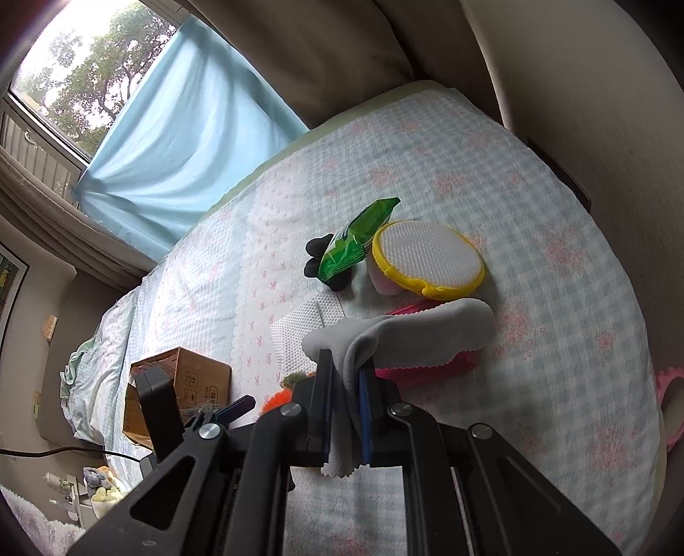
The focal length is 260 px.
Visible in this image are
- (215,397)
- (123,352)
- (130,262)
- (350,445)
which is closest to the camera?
(350,445)

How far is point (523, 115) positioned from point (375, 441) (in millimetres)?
721

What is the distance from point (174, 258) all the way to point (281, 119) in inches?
26.26

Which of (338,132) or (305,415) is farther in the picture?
(338,132)

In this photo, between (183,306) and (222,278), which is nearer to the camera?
(222,278)

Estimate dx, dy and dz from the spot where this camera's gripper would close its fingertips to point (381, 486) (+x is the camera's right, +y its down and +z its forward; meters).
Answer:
(0.035, 0.146, 0.067)

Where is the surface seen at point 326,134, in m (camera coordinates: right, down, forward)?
(-0.040, -0.390, 0.563)

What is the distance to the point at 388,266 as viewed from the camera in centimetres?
21.2

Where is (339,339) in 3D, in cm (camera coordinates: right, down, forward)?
(-0.2, 2.1, 11.8)

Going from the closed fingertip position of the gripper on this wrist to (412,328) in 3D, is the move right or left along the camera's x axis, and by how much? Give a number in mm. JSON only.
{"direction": "right", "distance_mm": 32}

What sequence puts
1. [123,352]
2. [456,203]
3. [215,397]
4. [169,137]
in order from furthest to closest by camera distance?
[123,352], [169,137], [215,397], [456,203]

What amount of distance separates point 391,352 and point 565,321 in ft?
0.587

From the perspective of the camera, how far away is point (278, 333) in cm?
34.1

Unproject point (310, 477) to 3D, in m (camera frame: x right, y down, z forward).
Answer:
(-0.037, 0.208, 0.240)

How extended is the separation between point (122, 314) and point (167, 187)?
2.191 ft

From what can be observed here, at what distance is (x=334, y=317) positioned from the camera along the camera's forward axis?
1.046ft

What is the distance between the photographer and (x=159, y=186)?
3.111 feet

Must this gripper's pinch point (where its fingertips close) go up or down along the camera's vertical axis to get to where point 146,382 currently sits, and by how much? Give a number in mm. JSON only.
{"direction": "down", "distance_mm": 23}

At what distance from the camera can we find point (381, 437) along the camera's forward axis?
0.225 feet

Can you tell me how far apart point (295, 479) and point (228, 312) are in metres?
0.332

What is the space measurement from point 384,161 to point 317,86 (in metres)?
0.401

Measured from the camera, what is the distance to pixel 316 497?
223 millimetres

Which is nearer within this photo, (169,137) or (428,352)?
(428,352)

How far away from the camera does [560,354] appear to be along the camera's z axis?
0.161 meters

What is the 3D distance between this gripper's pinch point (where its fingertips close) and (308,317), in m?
0.202

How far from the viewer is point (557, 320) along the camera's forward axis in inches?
6.83

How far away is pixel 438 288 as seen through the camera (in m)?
0.194
